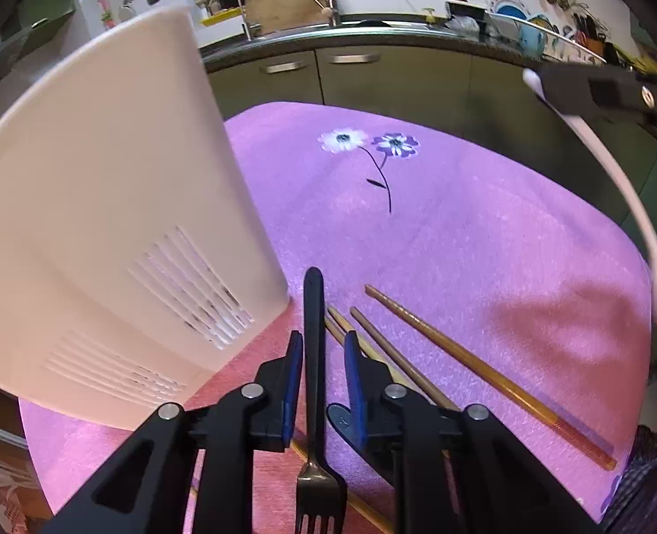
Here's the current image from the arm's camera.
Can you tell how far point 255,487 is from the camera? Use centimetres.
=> 10.2 centimetres
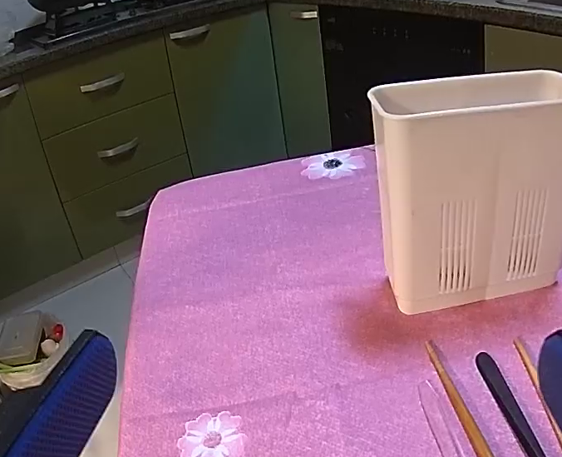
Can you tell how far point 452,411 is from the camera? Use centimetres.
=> 28.6 centimetres
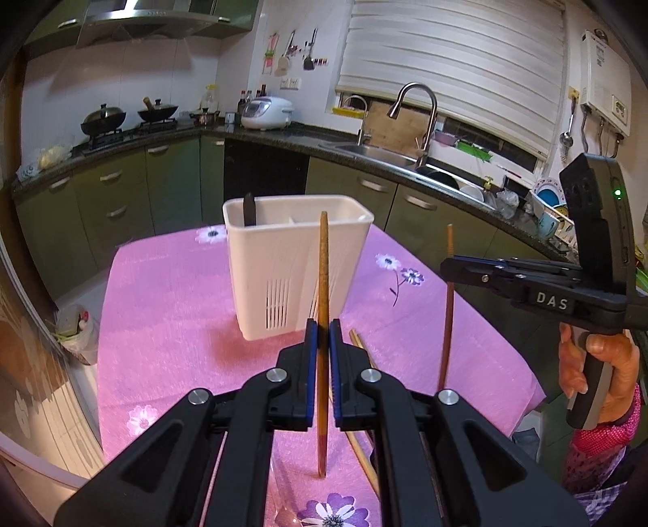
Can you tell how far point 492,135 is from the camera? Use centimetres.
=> 101.6 centimetres
